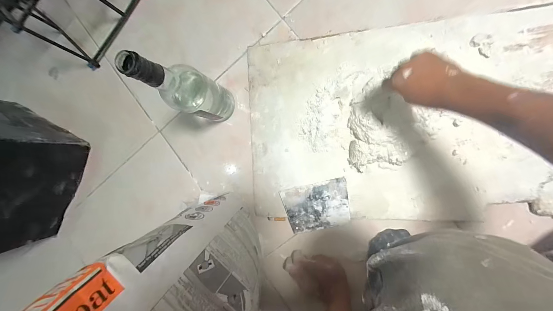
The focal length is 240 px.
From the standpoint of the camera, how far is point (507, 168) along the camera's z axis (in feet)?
1.50

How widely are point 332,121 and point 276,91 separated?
0.14 metres

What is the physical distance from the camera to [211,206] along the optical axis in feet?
1.52

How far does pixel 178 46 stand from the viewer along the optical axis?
1.913ft

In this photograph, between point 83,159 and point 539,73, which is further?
point 83,159

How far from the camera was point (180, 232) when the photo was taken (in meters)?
0.35

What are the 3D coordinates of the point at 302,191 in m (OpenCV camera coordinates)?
(0.058, 0.080, 0.528)

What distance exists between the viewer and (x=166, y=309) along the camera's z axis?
282mm

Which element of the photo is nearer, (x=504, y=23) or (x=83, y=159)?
(x=504, y=23)

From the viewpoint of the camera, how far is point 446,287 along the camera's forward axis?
0.16 m

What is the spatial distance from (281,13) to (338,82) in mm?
211

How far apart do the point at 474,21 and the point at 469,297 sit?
20.88 inches

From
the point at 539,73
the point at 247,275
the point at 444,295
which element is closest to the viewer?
the point at 444,295

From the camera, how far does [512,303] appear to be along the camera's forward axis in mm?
135

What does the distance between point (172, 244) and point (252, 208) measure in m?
0.24

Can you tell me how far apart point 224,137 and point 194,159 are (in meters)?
0.10

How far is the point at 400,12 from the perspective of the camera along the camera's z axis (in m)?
0.49

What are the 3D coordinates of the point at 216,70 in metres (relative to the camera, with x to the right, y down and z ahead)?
(-0.139, -0.199, 0.561)

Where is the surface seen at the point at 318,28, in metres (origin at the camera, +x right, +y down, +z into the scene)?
(0.092, -0.277, 0.525)

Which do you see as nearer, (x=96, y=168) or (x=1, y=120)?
(x=1, y=120)

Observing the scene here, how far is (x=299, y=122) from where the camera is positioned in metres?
0.52

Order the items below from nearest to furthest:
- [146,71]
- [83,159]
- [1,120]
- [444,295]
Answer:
[444,295], [146,71], [1,120], [83,159]

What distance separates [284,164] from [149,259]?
317 millimetres
